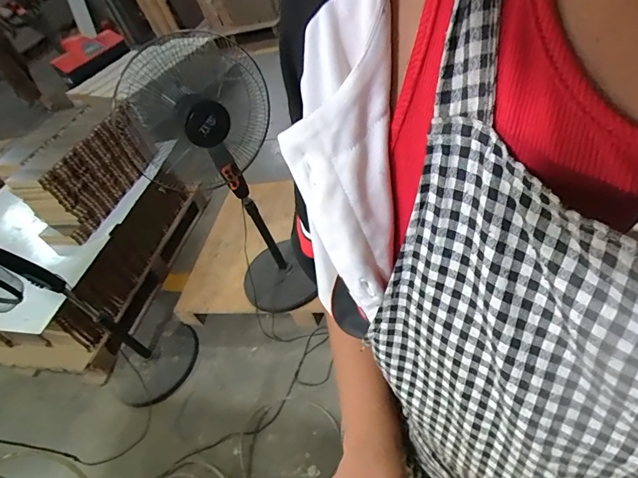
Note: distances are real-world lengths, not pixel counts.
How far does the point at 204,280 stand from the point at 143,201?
0.55 metres

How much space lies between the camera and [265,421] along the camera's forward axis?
141.9cm

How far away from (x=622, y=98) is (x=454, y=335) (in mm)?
136

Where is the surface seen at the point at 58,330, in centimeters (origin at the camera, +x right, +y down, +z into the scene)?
(-111.7, 39.3, 173.7)

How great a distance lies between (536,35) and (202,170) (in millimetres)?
1110

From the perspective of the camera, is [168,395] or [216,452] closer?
[216,452]

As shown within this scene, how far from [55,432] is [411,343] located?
1939mm

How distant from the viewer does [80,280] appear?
1.68 meters

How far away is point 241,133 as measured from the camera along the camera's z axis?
1200mm

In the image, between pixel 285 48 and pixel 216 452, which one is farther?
pixel 216 452

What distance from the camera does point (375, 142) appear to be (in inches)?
8.41

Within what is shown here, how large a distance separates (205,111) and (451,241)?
94.5 centimetres

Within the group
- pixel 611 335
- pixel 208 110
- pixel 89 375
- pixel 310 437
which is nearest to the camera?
pixel 611 335

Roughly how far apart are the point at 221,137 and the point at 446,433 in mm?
1008

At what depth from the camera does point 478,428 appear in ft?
0.81

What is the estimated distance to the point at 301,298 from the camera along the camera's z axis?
1.59m

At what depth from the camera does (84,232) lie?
185.7cm

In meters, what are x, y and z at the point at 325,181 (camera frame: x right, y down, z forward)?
(0.003, -0.032, 0.221)

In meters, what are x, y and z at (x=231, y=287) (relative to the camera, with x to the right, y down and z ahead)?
(-0.395, 0.218, 1.819)

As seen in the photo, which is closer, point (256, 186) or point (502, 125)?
point (502, 125)

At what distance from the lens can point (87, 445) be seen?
5.113ft

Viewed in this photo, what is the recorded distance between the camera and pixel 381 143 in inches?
8.44

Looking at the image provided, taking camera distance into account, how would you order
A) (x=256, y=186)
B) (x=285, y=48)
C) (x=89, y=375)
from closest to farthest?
(x=285, y=48), (x=89, y=375), (x=256, y=186)
